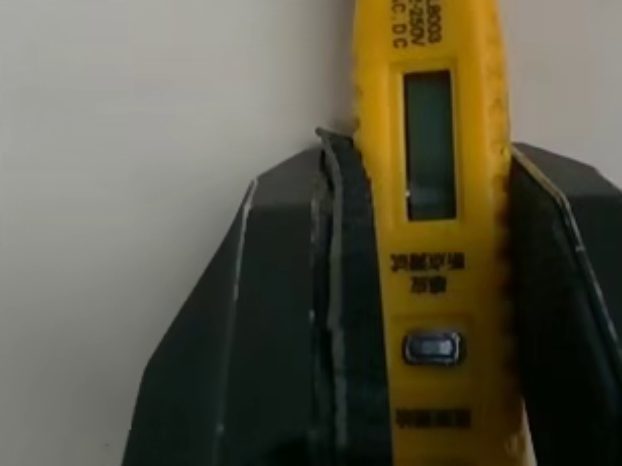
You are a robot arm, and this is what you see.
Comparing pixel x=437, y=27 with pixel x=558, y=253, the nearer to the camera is pixel x=558, y=253.
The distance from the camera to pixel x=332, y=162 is 9 cm.
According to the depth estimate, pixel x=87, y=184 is 11 cm from the camera.
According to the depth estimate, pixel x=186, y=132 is 11 cm from the camera.
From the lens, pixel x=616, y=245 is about 7 cm away.
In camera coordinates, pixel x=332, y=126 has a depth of 10 cm.
